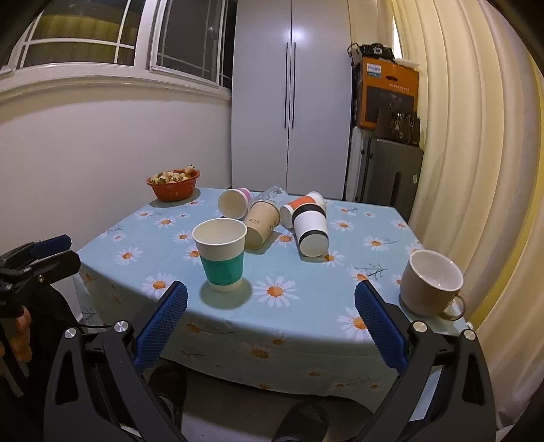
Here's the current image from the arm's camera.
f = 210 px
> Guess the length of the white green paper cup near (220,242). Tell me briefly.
About 4 inches.
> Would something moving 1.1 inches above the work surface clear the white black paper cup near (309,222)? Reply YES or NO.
NO
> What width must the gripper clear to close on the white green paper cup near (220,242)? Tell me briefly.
The white green paper cup near (220,242): about 2 inches.
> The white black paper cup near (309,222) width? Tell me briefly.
About 2 inches across.
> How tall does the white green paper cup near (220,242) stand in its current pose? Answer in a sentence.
It's 3 inches tall.
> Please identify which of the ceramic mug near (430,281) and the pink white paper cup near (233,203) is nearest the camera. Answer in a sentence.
The closer one is the ceramic mug.
